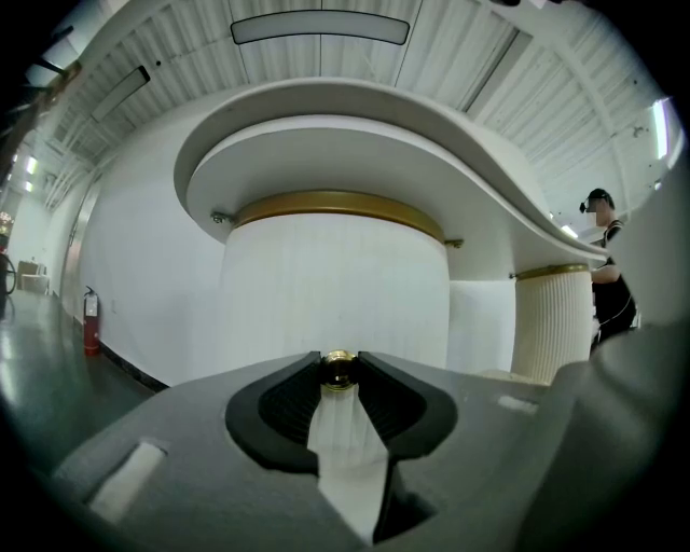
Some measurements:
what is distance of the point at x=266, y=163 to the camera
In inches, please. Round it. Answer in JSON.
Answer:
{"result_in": 4}
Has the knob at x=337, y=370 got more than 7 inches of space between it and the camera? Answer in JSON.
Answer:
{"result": false}
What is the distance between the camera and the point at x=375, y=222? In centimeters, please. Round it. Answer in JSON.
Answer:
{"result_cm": 14}
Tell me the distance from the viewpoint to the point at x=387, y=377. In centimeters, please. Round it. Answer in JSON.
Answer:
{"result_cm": 7}
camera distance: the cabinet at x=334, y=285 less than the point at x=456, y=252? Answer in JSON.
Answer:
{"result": true}
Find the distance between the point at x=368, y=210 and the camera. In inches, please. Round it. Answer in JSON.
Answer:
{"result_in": 5}
